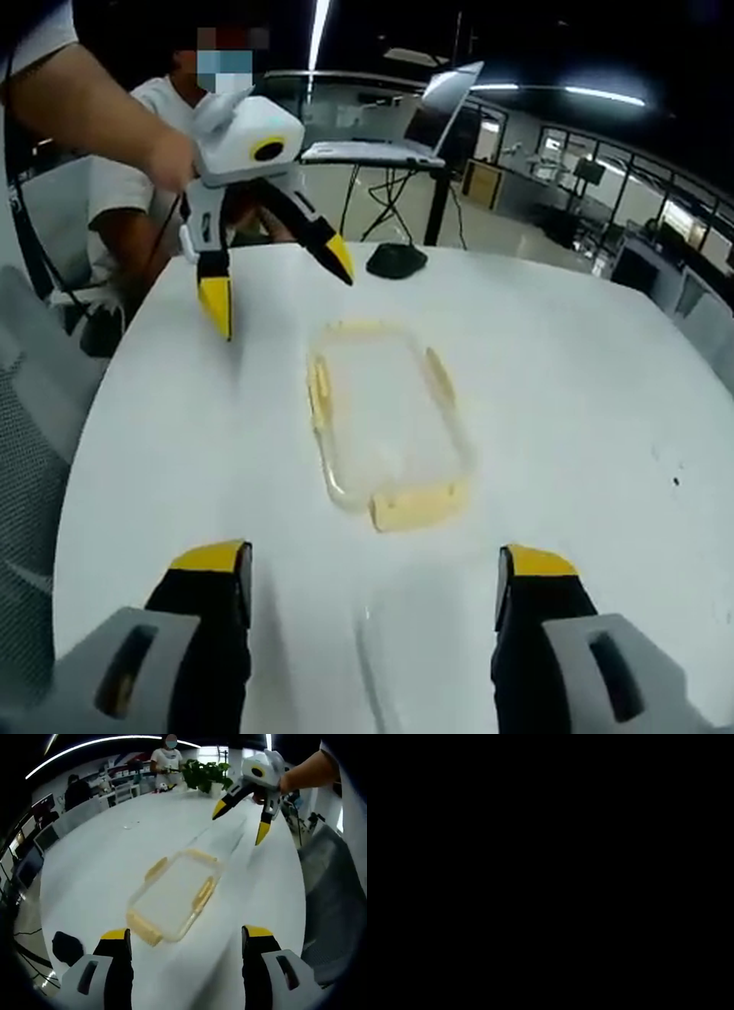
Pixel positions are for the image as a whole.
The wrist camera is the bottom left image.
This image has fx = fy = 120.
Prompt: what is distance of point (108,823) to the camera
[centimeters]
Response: Approximately 46.6 cm

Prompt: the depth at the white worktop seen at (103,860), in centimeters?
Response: Approximately 27.2 cm

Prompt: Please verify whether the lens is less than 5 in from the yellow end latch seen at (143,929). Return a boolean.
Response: False

